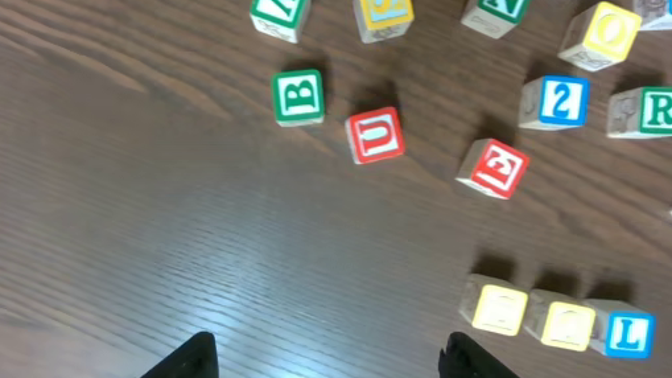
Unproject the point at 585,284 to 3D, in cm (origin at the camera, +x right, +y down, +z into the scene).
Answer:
(18.2, 7.0, 31.2)

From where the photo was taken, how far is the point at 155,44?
0.292m

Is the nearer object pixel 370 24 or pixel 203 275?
pixel 370 24

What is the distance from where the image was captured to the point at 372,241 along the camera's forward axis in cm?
30.4

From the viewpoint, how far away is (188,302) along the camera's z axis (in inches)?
11.83

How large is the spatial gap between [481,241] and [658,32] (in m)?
0.190

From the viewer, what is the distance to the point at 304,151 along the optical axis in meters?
0.299

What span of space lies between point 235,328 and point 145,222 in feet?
0.322

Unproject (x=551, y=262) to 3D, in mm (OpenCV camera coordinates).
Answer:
(155, 53, 310)

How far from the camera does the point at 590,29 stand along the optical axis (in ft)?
0.897

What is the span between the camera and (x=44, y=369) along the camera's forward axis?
0.979 ft

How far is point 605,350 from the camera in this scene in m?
0.283

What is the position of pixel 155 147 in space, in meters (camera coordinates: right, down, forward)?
(-0.125, -0.029, 0.295)

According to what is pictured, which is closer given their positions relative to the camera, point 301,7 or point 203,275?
point 301,7

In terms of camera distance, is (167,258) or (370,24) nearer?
(370,24)

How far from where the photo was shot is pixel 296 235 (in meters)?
0.302

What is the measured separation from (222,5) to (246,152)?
100 millimetres

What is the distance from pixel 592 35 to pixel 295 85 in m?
0.188

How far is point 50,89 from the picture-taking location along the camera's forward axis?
290 millimetres

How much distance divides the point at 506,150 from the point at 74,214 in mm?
295

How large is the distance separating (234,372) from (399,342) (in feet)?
0.399
